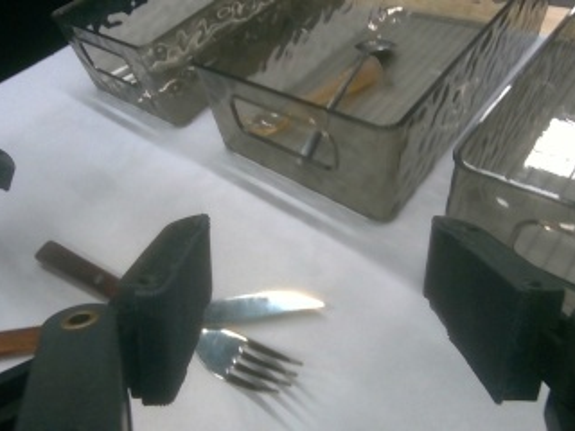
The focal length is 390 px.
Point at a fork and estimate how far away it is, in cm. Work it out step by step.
Pixel: (243, 361)
Edges: (235, 385), (255, 341)
Size in pixels = sqrt((255 - 235)**2 + (385 - 341)**2) = 48 px
Physical size ~ 2.3 cm
Distance = focal length * physical size / size in pixels = 390 * 2.3 / 48 = 18.7 cm
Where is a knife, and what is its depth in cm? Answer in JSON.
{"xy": [245, 309], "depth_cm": 22.2}
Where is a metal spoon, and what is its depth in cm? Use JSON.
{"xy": [372, 47], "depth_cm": 33.8}
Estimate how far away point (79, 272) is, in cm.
24.7
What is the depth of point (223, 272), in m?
0.240
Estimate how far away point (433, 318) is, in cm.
20.1
